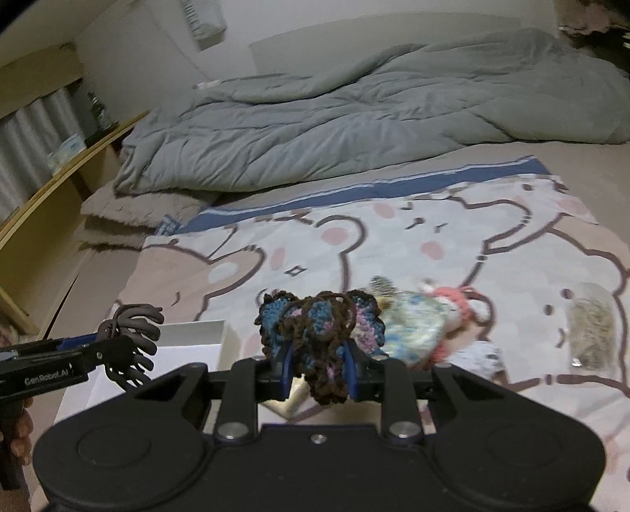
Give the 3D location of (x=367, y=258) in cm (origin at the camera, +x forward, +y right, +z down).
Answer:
(45.1, 7.2, -2.3)

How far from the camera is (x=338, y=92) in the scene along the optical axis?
82.8 centimetres

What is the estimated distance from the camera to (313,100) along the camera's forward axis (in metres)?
0.824

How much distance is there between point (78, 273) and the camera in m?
0.703

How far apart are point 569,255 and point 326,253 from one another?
0.400 m

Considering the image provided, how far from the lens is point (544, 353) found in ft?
0.847

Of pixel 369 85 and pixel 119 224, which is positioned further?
pixel 369 85

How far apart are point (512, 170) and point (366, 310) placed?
1.932 ft

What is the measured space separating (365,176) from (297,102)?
394mm

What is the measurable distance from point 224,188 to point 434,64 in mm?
782

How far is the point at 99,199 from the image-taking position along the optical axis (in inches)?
26.53

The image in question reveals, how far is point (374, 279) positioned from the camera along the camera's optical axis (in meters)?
0.381

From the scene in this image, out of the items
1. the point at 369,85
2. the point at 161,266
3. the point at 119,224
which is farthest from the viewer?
the point at 369,85

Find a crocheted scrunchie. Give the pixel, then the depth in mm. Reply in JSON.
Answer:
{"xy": [319, 327], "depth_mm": 130}

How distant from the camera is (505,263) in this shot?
0.366m

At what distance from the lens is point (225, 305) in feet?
1.540

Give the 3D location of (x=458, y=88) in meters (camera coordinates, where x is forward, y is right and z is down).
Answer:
(0.620, 0.372, -0.505)

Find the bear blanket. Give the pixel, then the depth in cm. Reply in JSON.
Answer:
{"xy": [433, 220], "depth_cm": 47.2}

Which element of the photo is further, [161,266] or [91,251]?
[91,251]
